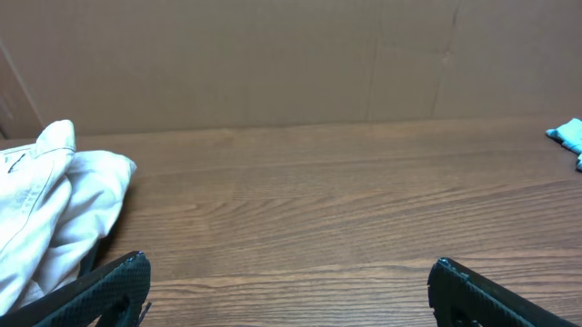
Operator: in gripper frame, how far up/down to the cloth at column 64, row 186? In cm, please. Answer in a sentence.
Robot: The up/down offset of the cloth at column 64, row 186 from the tool axis, in the tool frame, is 7.6 centimeters down.
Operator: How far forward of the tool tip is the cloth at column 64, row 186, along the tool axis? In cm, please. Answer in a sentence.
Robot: Counting only the direction the gripper points, the cloth at column 64, row 186 is ahead of the jaw tips by 18.1 centimeters.
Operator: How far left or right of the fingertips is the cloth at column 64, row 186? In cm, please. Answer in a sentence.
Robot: Laterally, the cloth at column 64, row 186 lies away from the gripper tips by 22.7 centimeters to the left.
